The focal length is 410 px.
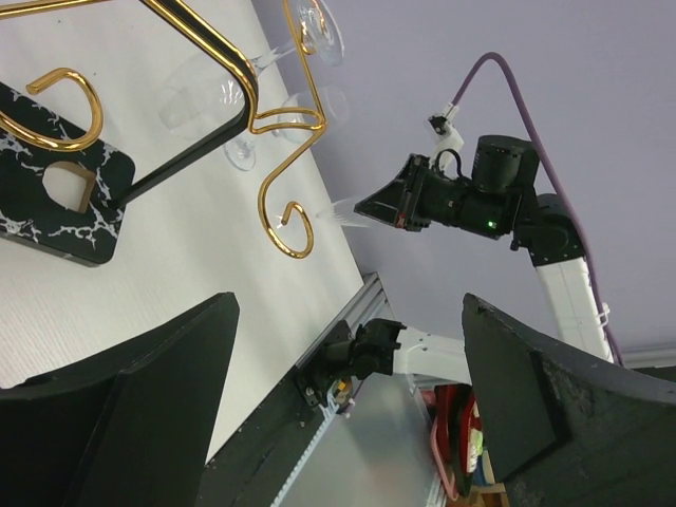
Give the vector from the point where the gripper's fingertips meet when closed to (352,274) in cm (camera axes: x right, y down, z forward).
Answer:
(1.8, 2.5, 76.1)

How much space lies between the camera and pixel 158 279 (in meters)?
0.50

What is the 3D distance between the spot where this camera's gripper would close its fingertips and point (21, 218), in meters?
0.38

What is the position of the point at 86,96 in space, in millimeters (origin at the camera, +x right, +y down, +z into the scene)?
(-298, -182, 473)

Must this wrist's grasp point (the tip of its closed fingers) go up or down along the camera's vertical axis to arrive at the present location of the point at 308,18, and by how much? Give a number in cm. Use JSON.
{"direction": "up", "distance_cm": 22.5}

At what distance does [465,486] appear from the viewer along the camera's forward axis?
1.02m

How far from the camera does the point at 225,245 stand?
0.61 metres

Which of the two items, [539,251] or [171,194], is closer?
[539,251]

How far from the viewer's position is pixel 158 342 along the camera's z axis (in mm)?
97

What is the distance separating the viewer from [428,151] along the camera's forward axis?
0.85 metres

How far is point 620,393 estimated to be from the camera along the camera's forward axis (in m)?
0.06

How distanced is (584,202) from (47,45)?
0.85 meters

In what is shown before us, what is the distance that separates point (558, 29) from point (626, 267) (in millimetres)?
450

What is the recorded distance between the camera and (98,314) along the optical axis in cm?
42.8

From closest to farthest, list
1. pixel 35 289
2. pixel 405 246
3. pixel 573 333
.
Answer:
pixel 35 289 → pixel 573 333 → pixel 405 246

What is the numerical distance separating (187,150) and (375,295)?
0.67m

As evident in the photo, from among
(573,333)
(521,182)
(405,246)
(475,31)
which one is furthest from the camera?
(405,246)

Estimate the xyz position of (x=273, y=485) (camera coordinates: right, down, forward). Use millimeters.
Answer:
(-98, 321, 569)

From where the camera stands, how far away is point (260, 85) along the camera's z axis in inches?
30.54

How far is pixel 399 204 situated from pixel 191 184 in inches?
11.48

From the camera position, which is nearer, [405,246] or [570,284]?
[570,284]

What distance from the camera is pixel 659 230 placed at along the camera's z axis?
28.70 inches

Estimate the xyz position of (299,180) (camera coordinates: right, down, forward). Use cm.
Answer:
(-8.7, -14.6, 81.6)

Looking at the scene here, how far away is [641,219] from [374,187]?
0.51m

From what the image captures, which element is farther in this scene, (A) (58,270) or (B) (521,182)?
(B) (521,182)

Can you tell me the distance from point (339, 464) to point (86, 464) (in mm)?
718

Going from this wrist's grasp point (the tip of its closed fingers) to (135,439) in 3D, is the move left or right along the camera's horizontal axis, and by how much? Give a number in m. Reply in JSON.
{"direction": "left", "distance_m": 0.042}
